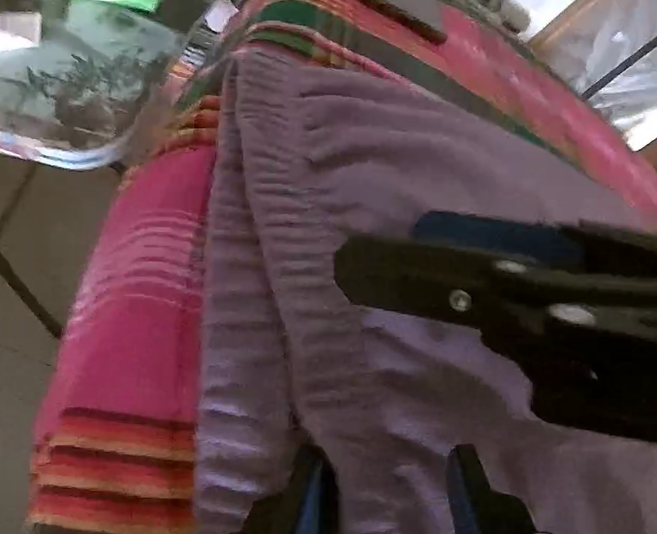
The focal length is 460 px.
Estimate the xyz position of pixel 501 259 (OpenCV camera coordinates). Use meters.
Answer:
(0.038, -0.002, 0.097)

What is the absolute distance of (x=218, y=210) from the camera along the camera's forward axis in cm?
14.4

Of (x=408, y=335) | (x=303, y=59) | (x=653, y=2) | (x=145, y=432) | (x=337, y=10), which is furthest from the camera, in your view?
(x=653, y=2)

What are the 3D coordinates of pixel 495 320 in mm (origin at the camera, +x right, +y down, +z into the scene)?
(34, 10, 89)

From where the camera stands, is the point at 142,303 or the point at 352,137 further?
the point at 352,137

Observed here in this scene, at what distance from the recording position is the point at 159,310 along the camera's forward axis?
0.407ft

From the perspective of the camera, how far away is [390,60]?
0.861 ft

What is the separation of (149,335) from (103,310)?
0.018 meters

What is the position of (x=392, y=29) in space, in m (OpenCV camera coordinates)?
(0.039, -0.171, 0.293)

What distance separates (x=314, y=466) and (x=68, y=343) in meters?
0.083

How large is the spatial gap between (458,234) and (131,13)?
408 millimetres

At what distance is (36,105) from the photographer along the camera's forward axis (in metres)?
0.279

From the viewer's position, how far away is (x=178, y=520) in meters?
0.099

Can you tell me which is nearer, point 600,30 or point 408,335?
point 408,335

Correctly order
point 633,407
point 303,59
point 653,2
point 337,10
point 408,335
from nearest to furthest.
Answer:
point 633,407 < point 408,335 < point 303,59 < point 337,10 < point 653,2

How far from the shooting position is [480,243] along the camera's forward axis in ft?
0.508

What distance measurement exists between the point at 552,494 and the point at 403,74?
9.54 inches

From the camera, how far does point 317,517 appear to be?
3.64 inches

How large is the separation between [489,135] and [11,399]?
2.659 ft

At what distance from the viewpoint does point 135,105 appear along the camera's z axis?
324 millimetres

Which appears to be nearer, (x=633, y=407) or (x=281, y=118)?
(x=633, y=407)

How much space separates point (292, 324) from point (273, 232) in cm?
3.1

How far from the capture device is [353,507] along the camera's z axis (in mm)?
106
